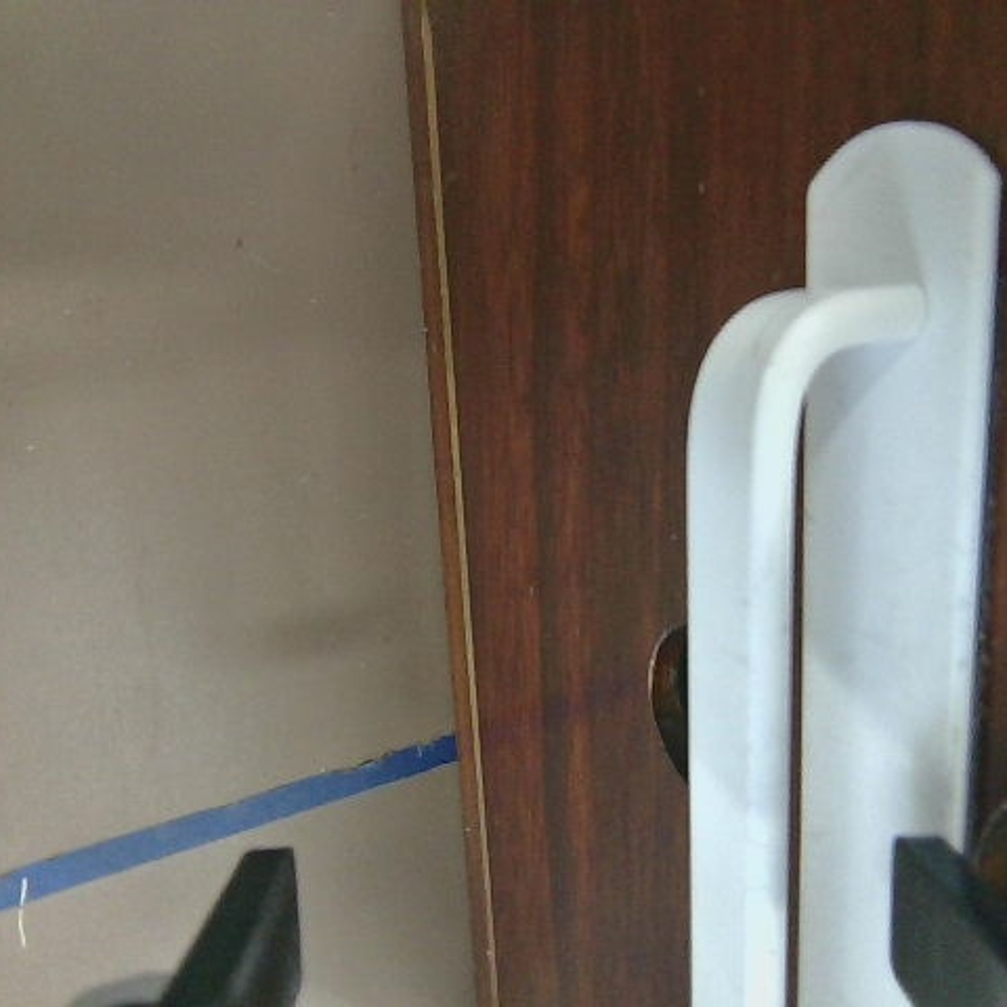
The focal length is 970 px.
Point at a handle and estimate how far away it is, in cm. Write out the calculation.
Pixel: (901, 215)
Opposite edges: (688, 558), (975, 574)
Size in the image = √((975 − 688)² + (574 − 558)²) = 287 px
Real size ≈ 4.0 cm
Depth = focal length × real size / size in the image = 970 × 4.0 / 287 = 13.5 cm
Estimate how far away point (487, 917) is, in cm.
30.7
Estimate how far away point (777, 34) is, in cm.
15.7
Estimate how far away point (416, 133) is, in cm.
25.8
